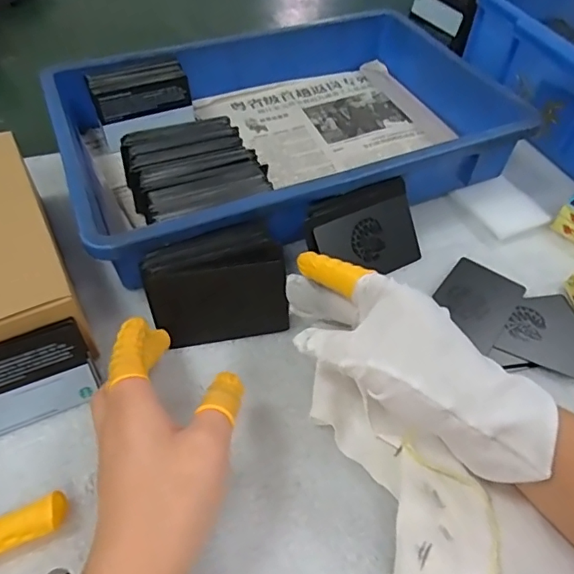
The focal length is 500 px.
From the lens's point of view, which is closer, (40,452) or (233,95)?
(40,452)

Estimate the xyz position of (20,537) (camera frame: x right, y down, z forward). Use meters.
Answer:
(-0.133, 0.125, 0.250)

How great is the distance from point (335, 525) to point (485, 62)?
48.1 centimetres

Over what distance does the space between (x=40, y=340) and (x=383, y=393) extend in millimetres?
191

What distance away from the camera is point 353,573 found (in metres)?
0.258

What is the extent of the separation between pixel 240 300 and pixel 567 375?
0.224 meters

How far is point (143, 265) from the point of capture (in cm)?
32.0

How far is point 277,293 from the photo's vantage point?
339 mm

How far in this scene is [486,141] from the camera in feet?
1.278

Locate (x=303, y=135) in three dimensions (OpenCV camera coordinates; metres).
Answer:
(0.016, -0.148, 0.490)

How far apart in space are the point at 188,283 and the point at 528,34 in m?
0.383

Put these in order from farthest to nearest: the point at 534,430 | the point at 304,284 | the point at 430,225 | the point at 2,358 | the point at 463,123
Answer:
the point at 463,123 → the point at 430,225 → the point at 304,284 → the point at 2,358 → the point at 534,430

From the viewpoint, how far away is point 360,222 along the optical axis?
0.375 metres

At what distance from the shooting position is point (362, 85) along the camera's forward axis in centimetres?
53.9

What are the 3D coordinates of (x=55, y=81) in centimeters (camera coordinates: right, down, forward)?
(-20.2, -18.0, 43.9)

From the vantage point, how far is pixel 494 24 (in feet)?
1.638

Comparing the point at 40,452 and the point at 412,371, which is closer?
the point at 412,371

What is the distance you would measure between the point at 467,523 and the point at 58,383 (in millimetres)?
244

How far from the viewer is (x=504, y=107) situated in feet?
1.435

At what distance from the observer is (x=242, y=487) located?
28.2 cm

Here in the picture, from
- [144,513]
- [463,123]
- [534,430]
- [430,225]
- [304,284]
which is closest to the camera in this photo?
[144,513]

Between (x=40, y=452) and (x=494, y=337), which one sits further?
(x=494, y=337)

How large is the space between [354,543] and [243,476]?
0.069m
